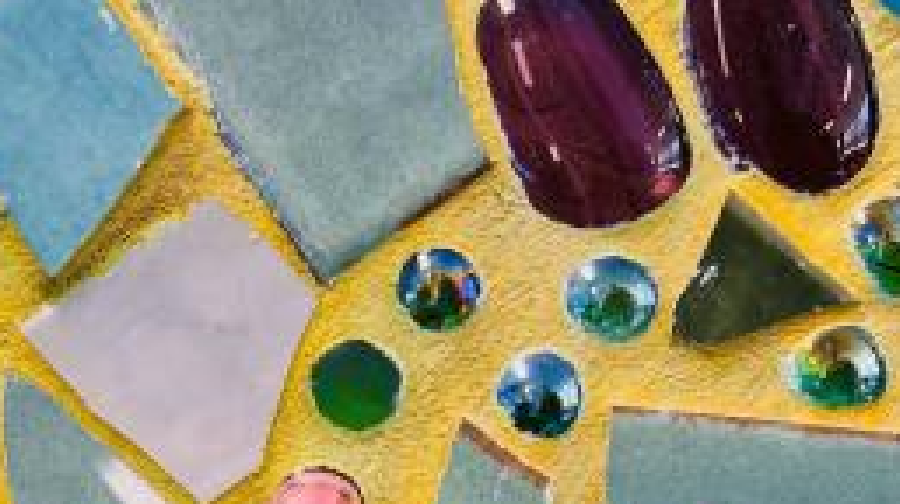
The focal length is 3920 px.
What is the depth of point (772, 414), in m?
0.613
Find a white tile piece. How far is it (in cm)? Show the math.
Location: (183, 344)
Edges: (169, 474), (204, 201)
Size in pixels = √((204 - 169)² + (474 - 201)²) = 275 px
Real size ≈ 4.2 cm
Distance = focal length · real size / size in pixels = 3920 · 4.2 / 275 = 59.9 cm
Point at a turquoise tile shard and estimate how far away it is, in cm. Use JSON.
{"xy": [264, 19], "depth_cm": 60.1}
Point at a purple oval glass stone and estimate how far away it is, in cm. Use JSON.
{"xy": [779, 61], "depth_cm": 61.0}
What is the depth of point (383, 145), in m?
0.604
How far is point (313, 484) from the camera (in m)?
0.598
